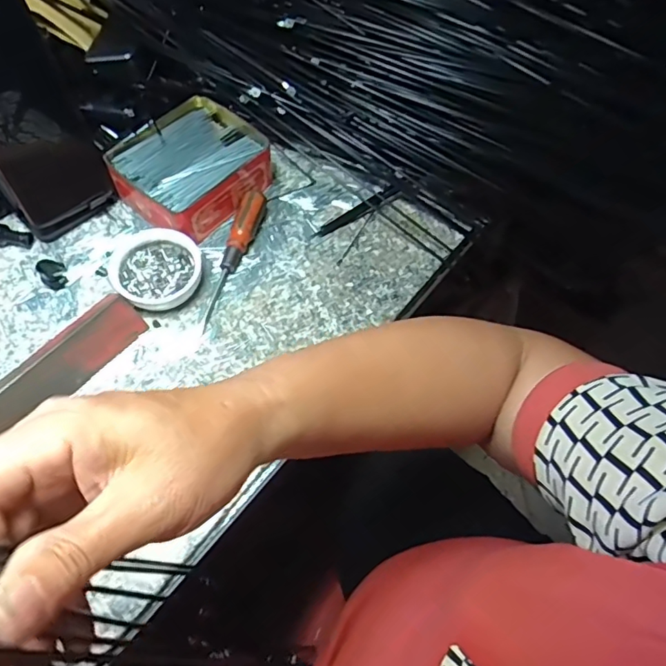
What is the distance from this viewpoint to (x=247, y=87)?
19.98 inches

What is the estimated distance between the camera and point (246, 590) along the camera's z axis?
0.496m

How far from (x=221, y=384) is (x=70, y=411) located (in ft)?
0.198

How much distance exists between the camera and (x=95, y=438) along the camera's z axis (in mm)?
180

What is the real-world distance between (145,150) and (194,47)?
0.119 meters

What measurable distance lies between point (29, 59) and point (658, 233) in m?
0.612

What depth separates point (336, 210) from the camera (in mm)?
519

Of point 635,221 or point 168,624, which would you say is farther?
point 635,221

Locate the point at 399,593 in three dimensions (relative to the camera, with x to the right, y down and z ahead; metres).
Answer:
(0.049, 0.192, 0.393)

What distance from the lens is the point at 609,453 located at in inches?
10.13

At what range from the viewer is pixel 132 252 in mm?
463

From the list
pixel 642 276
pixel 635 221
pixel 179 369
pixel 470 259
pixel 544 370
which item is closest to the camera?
pixel 544 370

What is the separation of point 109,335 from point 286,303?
0.478 feet

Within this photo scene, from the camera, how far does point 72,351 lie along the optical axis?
1.348ft

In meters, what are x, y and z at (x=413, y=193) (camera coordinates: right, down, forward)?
(0.078, -0.136, 0.518)

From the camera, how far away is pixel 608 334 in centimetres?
86.0

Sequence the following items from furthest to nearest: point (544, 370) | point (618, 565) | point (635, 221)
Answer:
1. point (635, 221)
2. point (544, 370)
3. point (618, 565)

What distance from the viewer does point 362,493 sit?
497mm

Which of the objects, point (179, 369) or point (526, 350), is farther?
point (179, 369)

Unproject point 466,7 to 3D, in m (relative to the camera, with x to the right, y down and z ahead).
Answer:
(0.131, -0.318, 0.519)

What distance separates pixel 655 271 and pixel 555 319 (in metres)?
0.236

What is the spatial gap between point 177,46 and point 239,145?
0.386 ft
